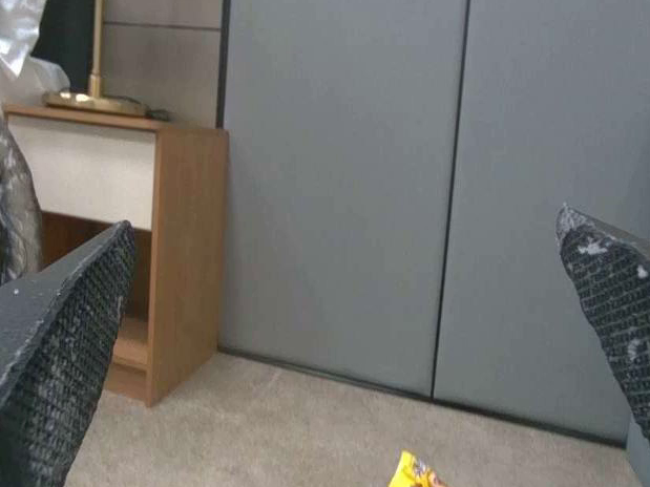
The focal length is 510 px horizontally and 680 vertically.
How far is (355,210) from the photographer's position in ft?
3.797

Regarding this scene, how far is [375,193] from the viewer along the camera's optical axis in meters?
1.139

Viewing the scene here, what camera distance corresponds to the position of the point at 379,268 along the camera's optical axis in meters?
1.163

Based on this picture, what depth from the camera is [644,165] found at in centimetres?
99.0

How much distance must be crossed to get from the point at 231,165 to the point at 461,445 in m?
0.690

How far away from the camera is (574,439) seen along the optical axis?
1.099m

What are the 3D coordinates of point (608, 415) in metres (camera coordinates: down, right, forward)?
(0.264, 0.581, 1.076)

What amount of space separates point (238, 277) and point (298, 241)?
177mm

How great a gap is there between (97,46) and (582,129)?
1.037 meters

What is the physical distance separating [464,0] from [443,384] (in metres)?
0.616

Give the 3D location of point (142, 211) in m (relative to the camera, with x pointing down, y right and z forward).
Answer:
(-0.046, -0.353, 0.969)

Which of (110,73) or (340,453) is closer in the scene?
(340,453)

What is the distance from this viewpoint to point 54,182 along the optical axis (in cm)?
100.8

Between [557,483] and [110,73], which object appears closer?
[557,483]

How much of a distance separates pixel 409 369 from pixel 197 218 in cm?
54.1

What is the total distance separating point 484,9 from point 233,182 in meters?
0.626

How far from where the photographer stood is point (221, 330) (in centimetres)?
130.2

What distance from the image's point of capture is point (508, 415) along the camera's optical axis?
1.129 meters

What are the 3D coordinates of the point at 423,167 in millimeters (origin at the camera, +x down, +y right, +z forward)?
(-123, 210, 1104)

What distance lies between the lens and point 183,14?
1221 millimetres
